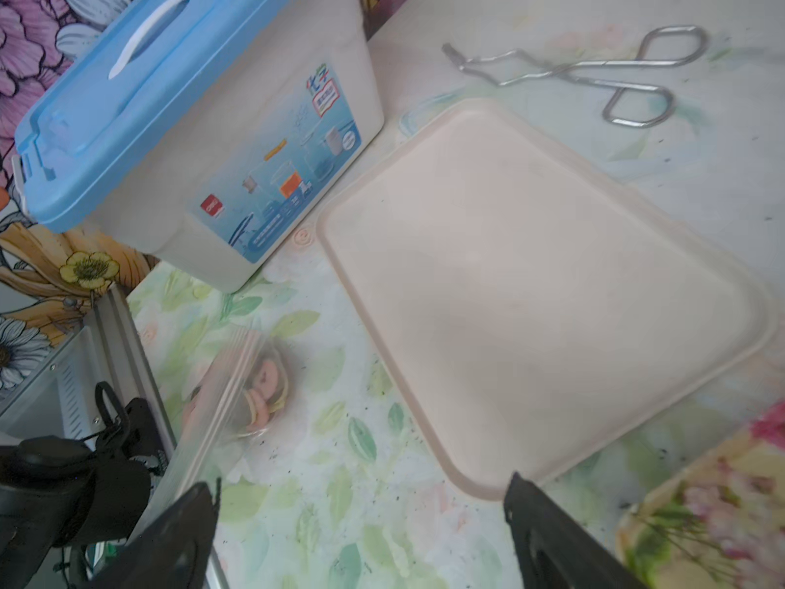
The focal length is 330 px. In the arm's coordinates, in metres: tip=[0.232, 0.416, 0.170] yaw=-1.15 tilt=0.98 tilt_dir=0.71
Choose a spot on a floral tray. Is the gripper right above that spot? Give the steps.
Floral tray: pixel (739, 522)
Going straight down, the gripper lands at: (454, 490)
Error right in the image ~ 0.142 m
Error up in the image ~ -0.012 m
Image right, in the arm's axes = (cos(yaw), sin(yaw)) = (cos(-1.15), sin(-1.15)) = (0.408, -0.913)
Image up, in the arm's axes = (-sin(yaw), cos(yaw)) = (0.913, 0.408)
Move = error right * image right + error up * image up = 0.142 * (0.408, -0.913) + (-0.012) * (0.913, 0.408) = (0.047, -0.135) m
Goal = tip + move = (0.232, 0.416) + (0.047, -0.135) = (0.279, 0.281) m
Length of the move = sqrt(0.047**2 + (-0.135)**2) = 0.143 m
Lined up (within 0.02 m)? 0.143 >= 0.02, so no
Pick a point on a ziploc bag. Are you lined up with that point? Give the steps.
Ziploc bag: pixel (242, 389)
Going straight down, the gripper lands at: (454, 490)
Error right in the image ~ -0.147 m
Error up in the image ~ 0.064 m
Image right, in the arm's axes = (cos(yaw), sin(yaw)) = (cos(-1.15), sin(-1.15)) = (0.408, -0.913)
Image up, in the arm's axes = (-sin(yaw), cos(yaw)) = (0.913, 0.408)
Move = error right * image right + error up * image up = -0.147 * (0.408, -0.913) + 0.064 * (0.913, 0.408) = (-0.002, 0.160) m
Goal = tip + move = (0.232, 0.416) + (-0.002, 0.160) = (0.230, 0.576) m
Length of the move = sqrt((-0.002)**2 + 0.160**2) = 0.160 m
Lined up (within 0.02 m)? 0.160 >= 0.02, so no
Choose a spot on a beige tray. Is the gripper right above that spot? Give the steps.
Beige tray: pixel (549, 311)
Going straight down, the gripper lands at: (454, 490)
Error right in the image ~ 0.082 m
Error up in the image ~ 0.110 m
Image right, in the arm's axes = (cos(yaw), sin(yaw)) = (cos(-1.15), sin(-1.15)) = (0.408, -0.913)
Image up, in the arm's axes = (-sin(yaw), cos(yaw)) = (0.913, 0.408)
Move = error right * image right + error up * image up = 0.082 * (0.408, -0.913) + 0.110 * (0.913, 0.408) = (0.134, -0.030) m
Goal = tip + move = (0.232, 0.416) + (0.134, -0.030) = (0.366, 0.386) m
Length of the move = sqrt(0.134**2 + (-0.030)**2) = 0.137 m
Lined up (within 0.02 m)? 0.137 >= 0.02, so no
